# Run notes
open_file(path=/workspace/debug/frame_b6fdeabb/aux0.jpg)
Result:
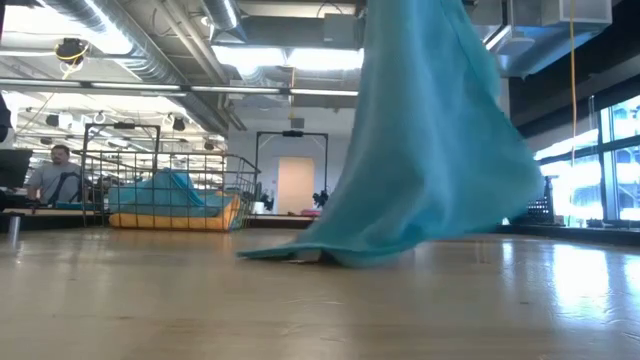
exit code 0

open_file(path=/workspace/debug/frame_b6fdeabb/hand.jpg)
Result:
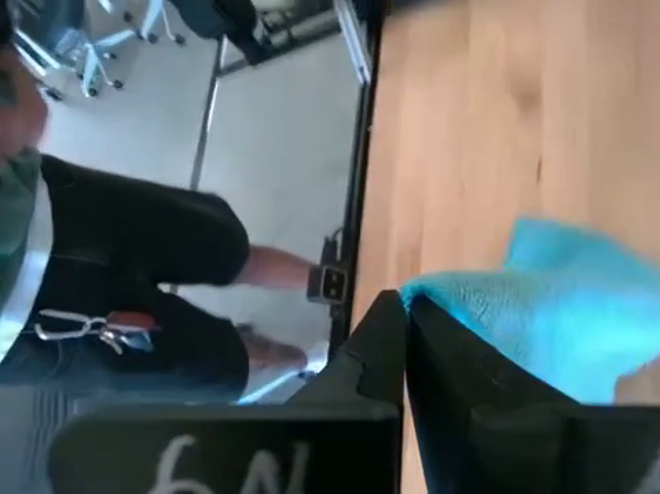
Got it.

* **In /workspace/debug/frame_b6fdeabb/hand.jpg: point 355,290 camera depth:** 2.0 ft
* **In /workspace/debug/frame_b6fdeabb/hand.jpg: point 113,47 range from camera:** 10.8 ft
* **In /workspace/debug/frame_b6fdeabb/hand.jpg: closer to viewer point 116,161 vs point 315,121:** point 315,121
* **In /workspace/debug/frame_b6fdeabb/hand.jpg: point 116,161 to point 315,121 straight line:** 5.6 ft
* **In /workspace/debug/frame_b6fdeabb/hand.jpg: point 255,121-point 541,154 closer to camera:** point 541,154
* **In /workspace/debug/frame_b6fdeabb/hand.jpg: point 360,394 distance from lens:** 0.2 ft
